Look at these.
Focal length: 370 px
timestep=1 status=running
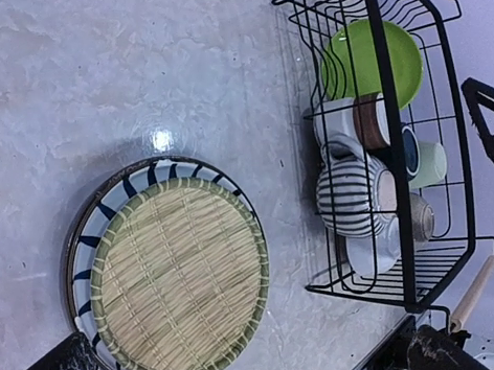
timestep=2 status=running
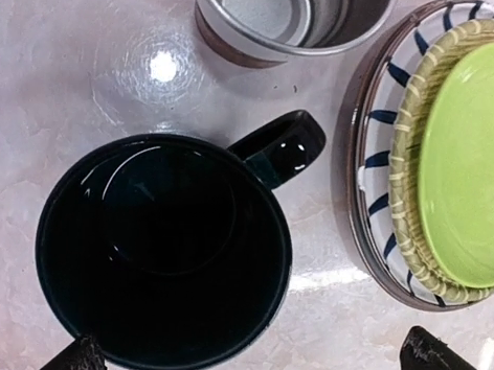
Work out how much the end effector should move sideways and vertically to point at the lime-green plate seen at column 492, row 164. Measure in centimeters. Right: 14.9 centimeters, up: 0.6 centimeters
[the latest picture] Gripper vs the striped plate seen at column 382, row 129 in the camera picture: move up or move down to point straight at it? Up
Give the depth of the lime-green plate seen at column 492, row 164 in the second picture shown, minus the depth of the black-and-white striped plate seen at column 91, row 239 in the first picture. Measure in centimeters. -5.4 centimeters
